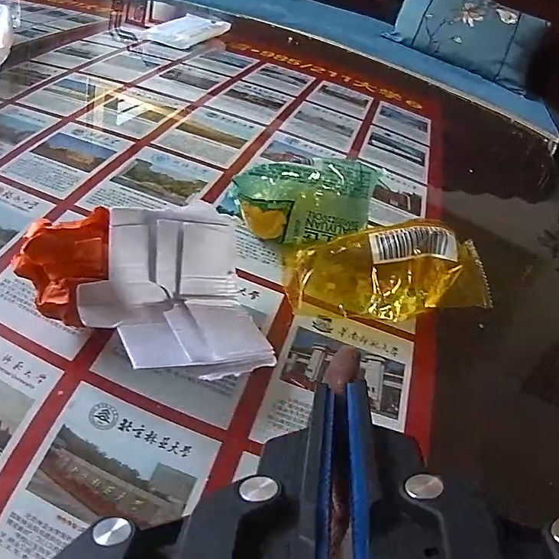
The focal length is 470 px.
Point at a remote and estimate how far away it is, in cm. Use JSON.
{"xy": [189, 31], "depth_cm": 55.8}
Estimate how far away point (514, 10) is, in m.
1.323
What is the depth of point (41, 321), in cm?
20.5
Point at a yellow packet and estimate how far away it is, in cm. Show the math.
Position in the image: (391, 268)
Edge pixels: (287, 294), (478, 258)
Size in pixels = sqrt((478 - 287)^2 + (294 - 258)^2) = 194 px
Actual size: about 11.5 cm
Distance = focal length * actual size / size in pixels = 470 * 11.5 / 194 = 27.9 cm
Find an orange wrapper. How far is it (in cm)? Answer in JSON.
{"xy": [59, 260], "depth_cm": 18.4}
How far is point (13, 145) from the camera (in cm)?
29.9
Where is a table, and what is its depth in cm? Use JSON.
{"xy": [505, 321], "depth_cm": 32.5}
